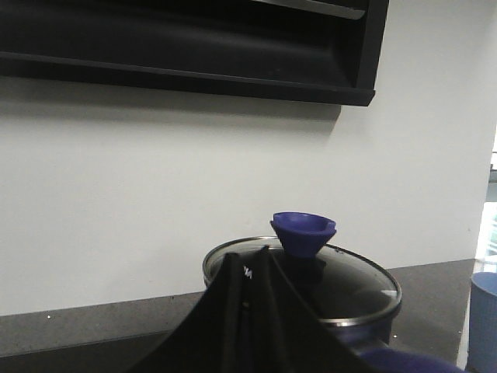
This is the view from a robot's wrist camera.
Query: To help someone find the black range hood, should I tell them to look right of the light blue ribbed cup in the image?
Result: no
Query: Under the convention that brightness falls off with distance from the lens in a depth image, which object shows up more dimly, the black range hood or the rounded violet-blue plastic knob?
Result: the black range hood
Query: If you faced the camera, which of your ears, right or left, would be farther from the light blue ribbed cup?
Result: right
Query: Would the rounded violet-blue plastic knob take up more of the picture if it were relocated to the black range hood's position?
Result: no
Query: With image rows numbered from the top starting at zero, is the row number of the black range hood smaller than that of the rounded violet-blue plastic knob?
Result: yes
